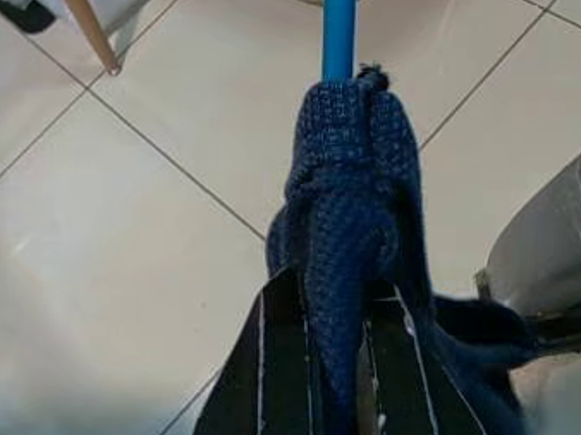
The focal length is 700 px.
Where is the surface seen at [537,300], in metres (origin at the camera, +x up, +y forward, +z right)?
(-0.065, 0.565, 0.196)

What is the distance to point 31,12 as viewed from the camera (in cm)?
139.4

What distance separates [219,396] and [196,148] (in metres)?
1.122

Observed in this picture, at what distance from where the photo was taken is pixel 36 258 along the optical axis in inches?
46.55

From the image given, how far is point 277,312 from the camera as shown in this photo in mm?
87

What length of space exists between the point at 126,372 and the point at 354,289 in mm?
1036

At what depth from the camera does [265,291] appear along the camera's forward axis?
91 mm

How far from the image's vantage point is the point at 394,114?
101 mm

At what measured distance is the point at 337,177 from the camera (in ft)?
0.302

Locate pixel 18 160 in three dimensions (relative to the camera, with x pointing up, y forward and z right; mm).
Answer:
(105, 1273, -504)

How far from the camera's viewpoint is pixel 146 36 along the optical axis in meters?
1.305

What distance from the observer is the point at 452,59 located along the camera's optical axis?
113.1 centimetres

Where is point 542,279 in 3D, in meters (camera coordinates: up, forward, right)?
(-0.046, 0.530, 0.188)

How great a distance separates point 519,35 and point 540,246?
0.703 m

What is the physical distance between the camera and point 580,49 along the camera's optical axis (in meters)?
1.078

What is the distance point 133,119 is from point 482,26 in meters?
0.618

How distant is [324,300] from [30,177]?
4.139 ft
